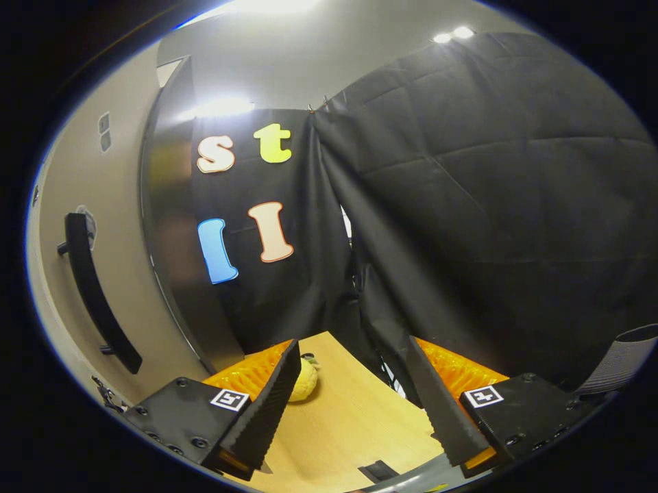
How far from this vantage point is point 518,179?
1.203 feet

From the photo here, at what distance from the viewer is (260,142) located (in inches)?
40.61

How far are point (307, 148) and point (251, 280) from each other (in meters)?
0.871

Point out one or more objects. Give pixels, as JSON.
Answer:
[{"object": "door handle", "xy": [94, 287]}]

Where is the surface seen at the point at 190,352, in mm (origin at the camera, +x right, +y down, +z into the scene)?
(-242, 199, 272)

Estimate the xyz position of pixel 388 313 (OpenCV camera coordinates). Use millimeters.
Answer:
(258, 333, 889)

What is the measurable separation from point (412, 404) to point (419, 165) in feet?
2.661

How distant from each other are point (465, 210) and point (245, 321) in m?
0.997

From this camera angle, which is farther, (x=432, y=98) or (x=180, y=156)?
(x=432, y=98)

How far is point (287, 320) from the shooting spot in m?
1.014

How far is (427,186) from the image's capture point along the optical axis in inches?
24.45

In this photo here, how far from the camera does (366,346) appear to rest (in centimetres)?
99.0

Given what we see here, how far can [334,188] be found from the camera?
1057mm

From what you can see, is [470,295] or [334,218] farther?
[334,218]

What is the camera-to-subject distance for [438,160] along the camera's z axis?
22.41 inches

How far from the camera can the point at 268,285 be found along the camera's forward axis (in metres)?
0.988

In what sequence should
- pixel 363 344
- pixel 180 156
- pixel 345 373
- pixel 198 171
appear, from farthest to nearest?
pixel 363 344 > pixel 198 171 > pixel 345 373 > pixel 180 156

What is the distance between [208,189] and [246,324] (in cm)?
73.0
